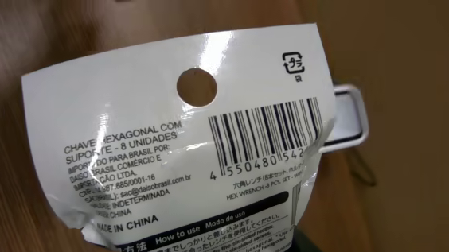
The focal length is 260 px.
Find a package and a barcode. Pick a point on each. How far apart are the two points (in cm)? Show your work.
Package: at (171, 175), depth ≈ 6.1 cm
Barcode: at (258, 132), depth ≈ 6.7 cm
Difference in the image plane ≈ 2.4 cm
Depth difference = 6.7 − 6.1 = 0.6 cm
Straight-line distance = √(difference in the image plane² + depth difference²) = √(2.4² + 0.6²) = 2.5 cm
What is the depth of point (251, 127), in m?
0.07
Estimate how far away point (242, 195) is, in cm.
6.7
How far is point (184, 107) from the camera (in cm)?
6.3
